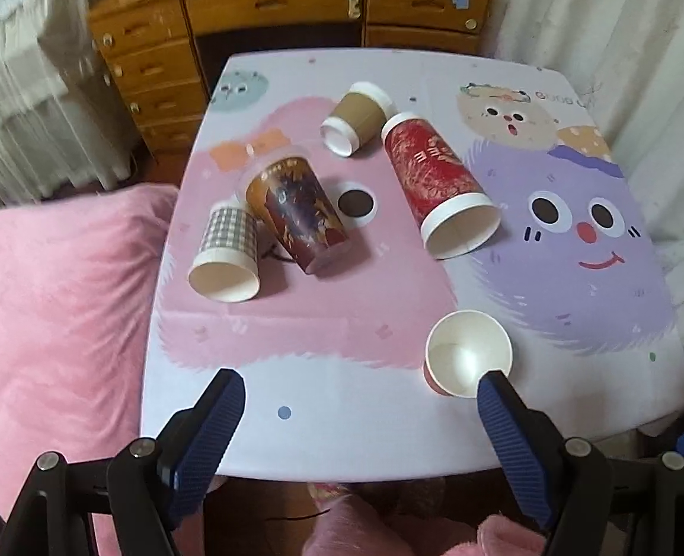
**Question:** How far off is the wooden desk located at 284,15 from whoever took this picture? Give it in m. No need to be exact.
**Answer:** 0.81 m

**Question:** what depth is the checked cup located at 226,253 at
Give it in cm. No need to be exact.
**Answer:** 33 cm

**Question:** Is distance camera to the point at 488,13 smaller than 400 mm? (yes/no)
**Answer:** no

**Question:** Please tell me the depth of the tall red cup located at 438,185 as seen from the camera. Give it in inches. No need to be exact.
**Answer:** 14 in

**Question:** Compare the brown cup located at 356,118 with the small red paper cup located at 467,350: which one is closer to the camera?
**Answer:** the small red paper cup

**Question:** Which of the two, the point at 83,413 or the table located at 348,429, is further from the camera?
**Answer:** the point at 83,413

